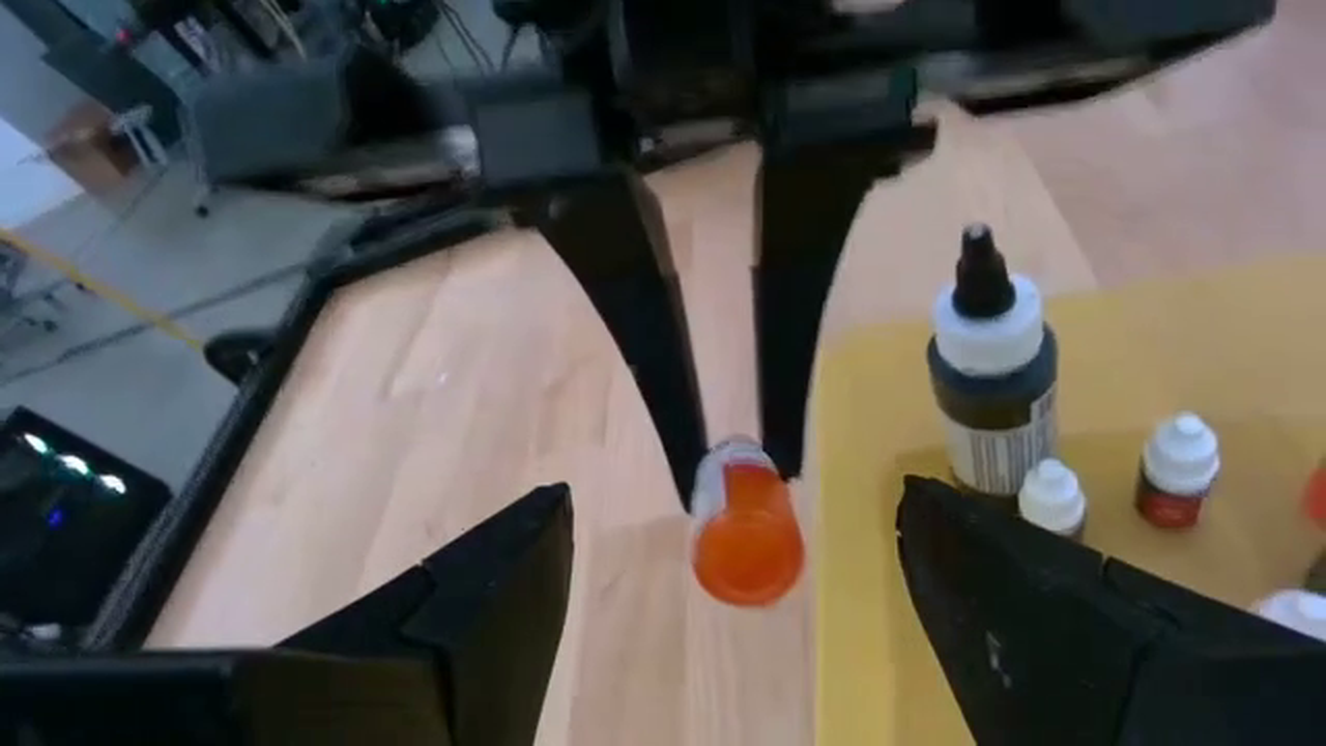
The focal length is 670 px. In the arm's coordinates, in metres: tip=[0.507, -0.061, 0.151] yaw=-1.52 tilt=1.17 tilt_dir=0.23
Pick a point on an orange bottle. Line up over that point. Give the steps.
Orange bottle: at (748, 550)
Going straight down, the gripper lands at: (752, 533)
Offset right in the image ≈ -0.001 m
Offset up in the image ≈ -0.002 m
Image right, in the arm's axes = (cos(yaw), sin(yaw)) = (cos(-1.52), sin(-1.52)) = (0.051, -0.999)
Image up, in the arm's axes = (-sin(yaw), cos(yaw)) = (0.999, 0.051)
Move = offset right × image right + offset up × image up = -0.001 × (0.051, -0.999) + (-0.002) × (0.999, 0.051) = (-0.002, 0.001) m
New position = tip + move = (0.507, -0.061) + (-0.002, 0.001) = (0.505, -0.060) m
Length of the move = √((-0.002)² + 0.001²) = 0.002 m
Lined up to begin with (within 0.02 m)? 0.002 < 0.02, so yes
